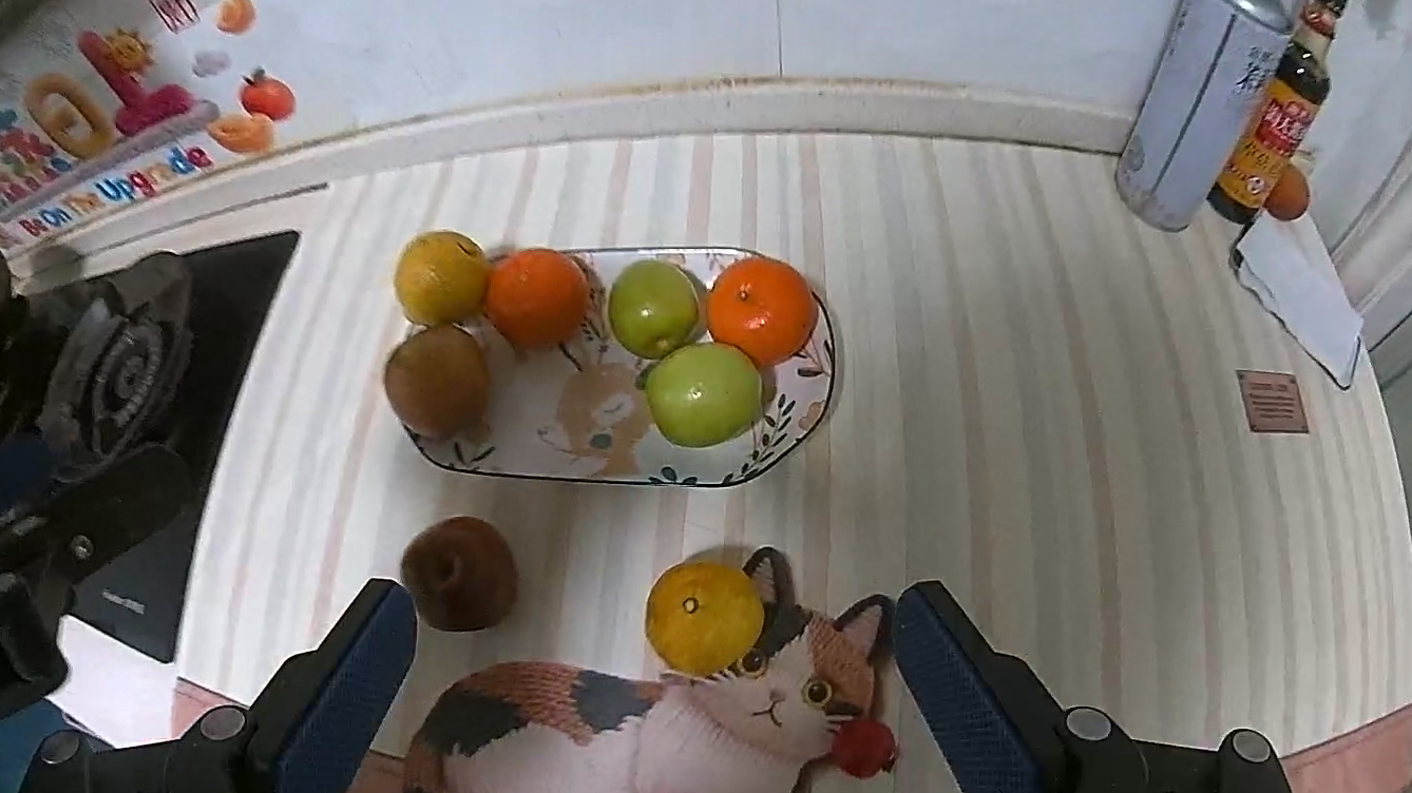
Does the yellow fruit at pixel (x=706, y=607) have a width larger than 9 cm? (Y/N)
N
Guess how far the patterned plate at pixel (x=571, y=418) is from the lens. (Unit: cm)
Around 39.8 cm
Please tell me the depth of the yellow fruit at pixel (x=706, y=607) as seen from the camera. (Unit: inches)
Around 11.3 in
